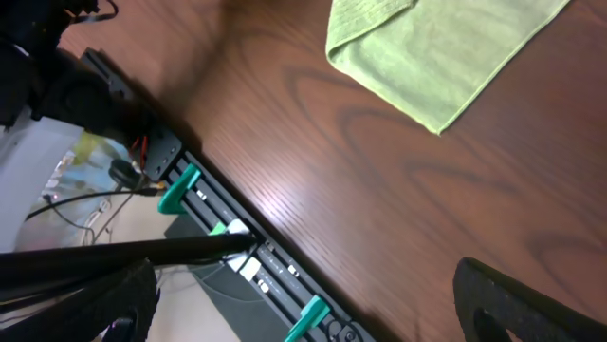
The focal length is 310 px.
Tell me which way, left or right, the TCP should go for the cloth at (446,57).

right

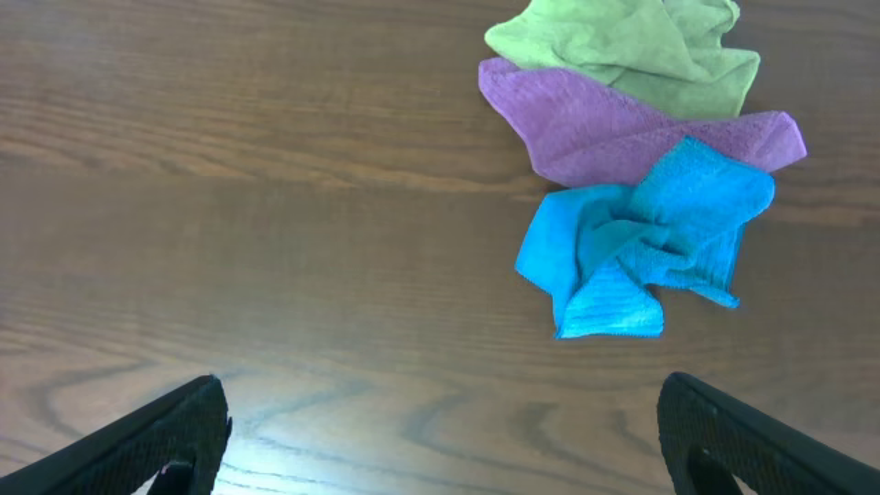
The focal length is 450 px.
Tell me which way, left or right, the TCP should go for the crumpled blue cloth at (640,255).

right

